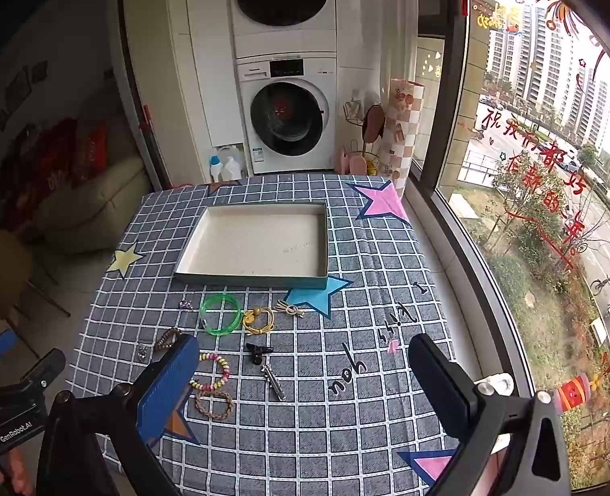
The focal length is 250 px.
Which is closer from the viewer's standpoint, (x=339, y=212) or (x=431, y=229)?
(x=339, y=212)

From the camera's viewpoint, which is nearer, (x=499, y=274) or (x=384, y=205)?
(x=384, y=205)

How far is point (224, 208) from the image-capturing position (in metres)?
0.575

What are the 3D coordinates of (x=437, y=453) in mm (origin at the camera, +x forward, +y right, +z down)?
(227, 198, 295)

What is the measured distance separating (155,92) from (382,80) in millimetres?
1324

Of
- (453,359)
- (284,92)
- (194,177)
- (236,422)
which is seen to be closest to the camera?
(236,422)

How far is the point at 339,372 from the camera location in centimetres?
33.3

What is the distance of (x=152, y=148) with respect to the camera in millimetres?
1178

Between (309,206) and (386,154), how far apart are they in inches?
33.76

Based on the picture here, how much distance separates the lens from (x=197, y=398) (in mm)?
296

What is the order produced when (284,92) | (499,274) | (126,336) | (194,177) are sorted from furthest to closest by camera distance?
(194,177) > (284,92) > (499,274) > (126,336)

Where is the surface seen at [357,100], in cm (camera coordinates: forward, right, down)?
(126.3, 30.9, -87.7)

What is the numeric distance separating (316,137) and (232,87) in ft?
2.090

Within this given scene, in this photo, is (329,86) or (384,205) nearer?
(384,205)

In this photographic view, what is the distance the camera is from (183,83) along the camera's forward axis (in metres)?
0.995

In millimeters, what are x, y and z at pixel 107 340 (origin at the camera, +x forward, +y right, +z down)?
(357, -402, 179)

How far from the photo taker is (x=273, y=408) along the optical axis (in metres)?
0.298

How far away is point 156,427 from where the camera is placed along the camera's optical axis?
57 millimetres

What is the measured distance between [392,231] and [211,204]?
43.7cm

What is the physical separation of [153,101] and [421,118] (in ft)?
5.027

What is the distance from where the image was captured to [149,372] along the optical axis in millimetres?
71

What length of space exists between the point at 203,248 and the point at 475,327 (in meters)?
1.115

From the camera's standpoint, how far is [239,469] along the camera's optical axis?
0.758 feet
